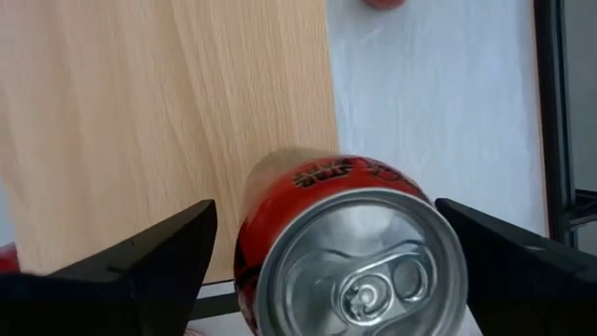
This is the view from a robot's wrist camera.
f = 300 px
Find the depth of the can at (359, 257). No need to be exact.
Roughly 8 centimetres
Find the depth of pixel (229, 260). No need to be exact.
Roughly 20 centimetres
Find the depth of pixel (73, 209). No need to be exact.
Roughly 18 centimetres
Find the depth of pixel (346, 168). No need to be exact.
Roughly 8 centimetres
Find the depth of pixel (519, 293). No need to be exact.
Roughly 7 centimetres
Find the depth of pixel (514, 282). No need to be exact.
Roughly 7 centimetres
